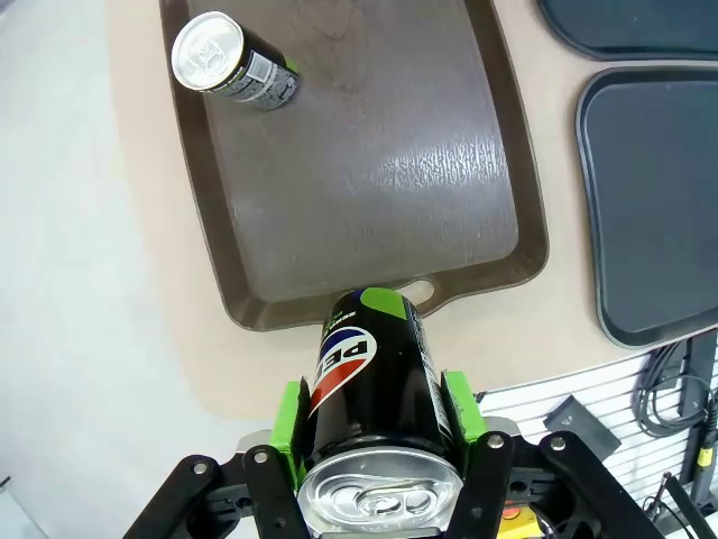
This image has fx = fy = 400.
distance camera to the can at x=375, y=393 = 10.9 cm
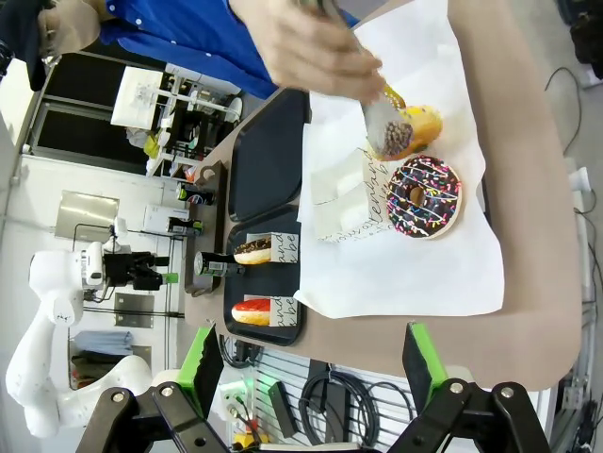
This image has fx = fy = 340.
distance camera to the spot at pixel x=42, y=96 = 270.3 cm
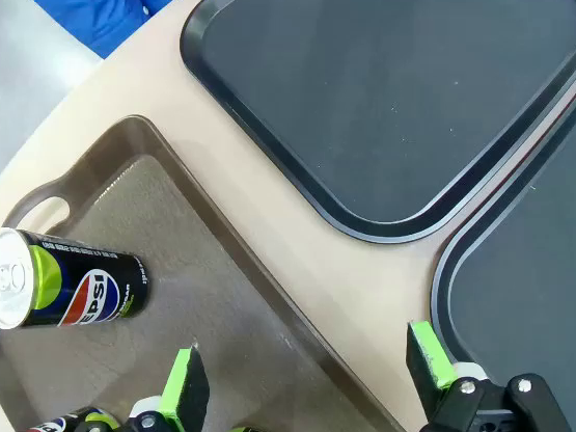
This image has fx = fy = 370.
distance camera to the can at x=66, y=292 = 16.9 cm
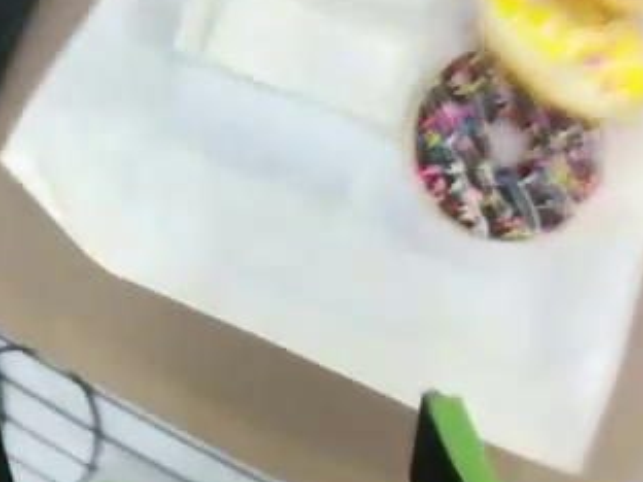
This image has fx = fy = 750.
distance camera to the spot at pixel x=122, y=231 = 33.1 cm
